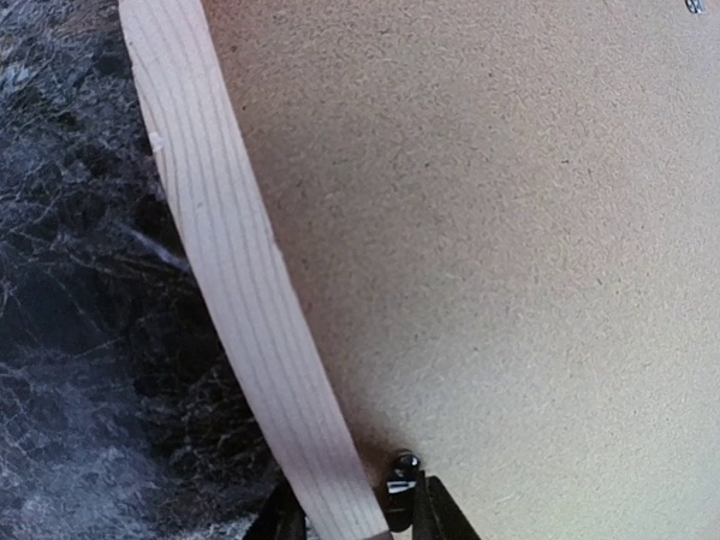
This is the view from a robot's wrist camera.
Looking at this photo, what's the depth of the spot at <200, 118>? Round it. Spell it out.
Seven centimetres

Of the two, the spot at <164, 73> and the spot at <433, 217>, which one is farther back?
The spot at <433, 217>

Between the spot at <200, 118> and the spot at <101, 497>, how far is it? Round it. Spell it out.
Ten centimetres

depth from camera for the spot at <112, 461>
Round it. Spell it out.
Eight centimetres

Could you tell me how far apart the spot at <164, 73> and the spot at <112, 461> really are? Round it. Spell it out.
Nine centimetres

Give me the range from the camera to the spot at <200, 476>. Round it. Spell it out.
Nine centimetres

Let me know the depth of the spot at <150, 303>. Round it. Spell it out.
Eight centimetres

